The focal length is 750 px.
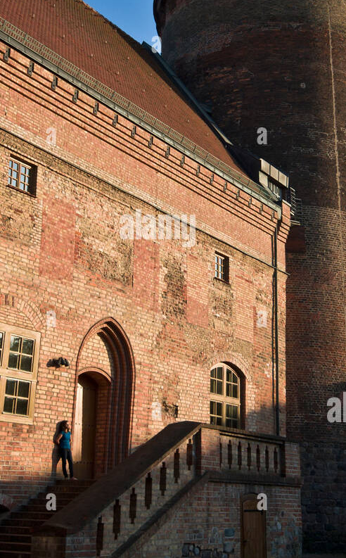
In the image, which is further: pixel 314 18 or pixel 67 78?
pixel 314 18

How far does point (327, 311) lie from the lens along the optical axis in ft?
76.1

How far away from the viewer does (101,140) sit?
15462 millimetres

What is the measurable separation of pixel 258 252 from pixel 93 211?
258 inches

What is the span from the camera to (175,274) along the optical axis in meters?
16.9

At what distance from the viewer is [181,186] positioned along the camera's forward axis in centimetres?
1773

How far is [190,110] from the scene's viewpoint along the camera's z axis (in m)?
23.2

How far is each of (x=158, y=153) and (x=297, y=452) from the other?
23.5ft

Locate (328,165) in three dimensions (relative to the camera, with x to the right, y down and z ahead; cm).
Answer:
(503, -370, 2436)

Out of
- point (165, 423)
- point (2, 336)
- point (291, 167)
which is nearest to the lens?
point (2, 336)

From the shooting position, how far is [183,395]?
16528 millimetres

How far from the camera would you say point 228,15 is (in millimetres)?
26254

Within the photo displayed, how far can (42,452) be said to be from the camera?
13.1 m

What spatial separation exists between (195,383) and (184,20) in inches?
627

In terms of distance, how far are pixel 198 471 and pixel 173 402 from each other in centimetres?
393

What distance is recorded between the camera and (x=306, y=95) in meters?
24.9

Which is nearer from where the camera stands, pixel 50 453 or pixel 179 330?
pixel 50 453

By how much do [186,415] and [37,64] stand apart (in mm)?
7994

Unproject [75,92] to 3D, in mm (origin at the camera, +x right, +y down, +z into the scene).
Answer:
(-1924, -3683, 14691)

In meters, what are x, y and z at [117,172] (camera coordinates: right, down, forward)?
(-1.18, -2.24, 15.76)

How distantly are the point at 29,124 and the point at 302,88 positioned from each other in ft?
44.5

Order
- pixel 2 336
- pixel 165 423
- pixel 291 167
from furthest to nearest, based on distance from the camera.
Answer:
pixel 291 167, pixel 165 423, pixel 2 336

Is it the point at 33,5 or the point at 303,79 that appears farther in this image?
the point at 303,79
